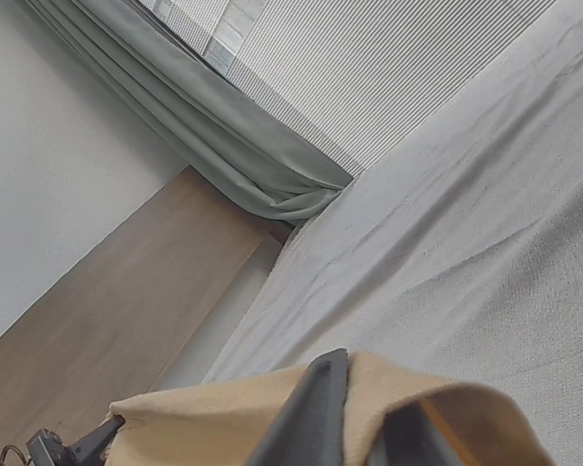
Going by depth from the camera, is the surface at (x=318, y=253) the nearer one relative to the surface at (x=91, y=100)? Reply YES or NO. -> YES
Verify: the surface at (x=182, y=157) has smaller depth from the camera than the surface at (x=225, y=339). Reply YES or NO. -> NO
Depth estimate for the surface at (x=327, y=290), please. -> 0.69 m
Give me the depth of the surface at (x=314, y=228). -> 1.21 m
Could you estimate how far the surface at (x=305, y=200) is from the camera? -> 1.32 m
